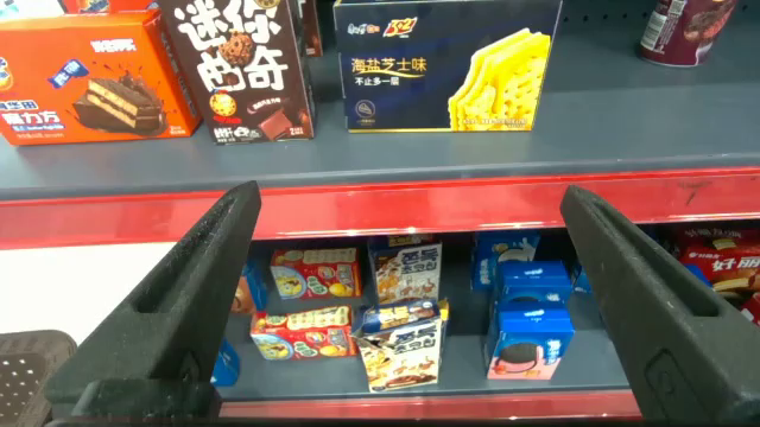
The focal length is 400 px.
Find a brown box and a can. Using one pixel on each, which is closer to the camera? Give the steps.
Brown box: pixel (233, 34), depth ≈ 28.2 cm
Can: pixel (686, 21), depth ≈ 39.5 cm
Comparison: 28.2 < 39.5
Closer to the camera: brown box
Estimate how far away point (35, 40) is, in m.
0.303
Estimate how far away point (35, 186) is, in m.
0.312
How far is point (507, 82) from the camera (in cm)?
31.0
